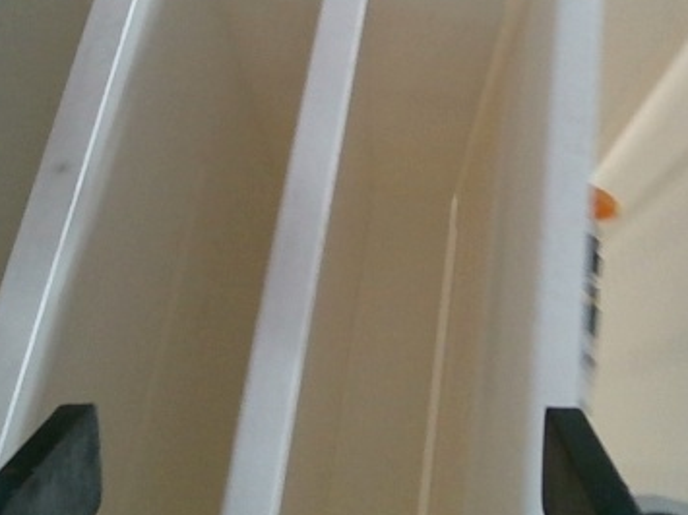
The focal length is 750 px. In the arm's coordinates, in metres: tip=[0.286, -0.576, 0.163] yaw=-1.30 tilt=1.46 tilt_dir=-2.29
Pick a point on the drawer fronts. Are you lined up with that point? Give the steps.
Drawer fronts: pixel (411, 273)
Spot straight below the gripper: left of the image
Offset right in the image ≈ 0.156 m
Offset up in the image ≈ -0.298 m
Image right, in the arm's axes = (cos(yaw), sin(yaw)) = (cos(-1.30), sin(-1.30)) = (0.267, -0.964)
Image up, in the arm's axes = (-sin(yaw), cos(yaw)) = (0.964, 0.267)
Move = offset right * image right + offset up * image up = 0.156 * (0.267, -0.964) + (-0.298) * (0.964, 0.267) = (-0.246, -0.230) m
Target = tip + move = (0.286, -0.576) + (-0.246, -0.230) = (0.040, -0.806) m
Distance to move = sqrt((-0.246)^2 + (-0.230)^2) = 0.337 m
Lined up (within 0.02 m)? 0.337 >= 0.02, so no
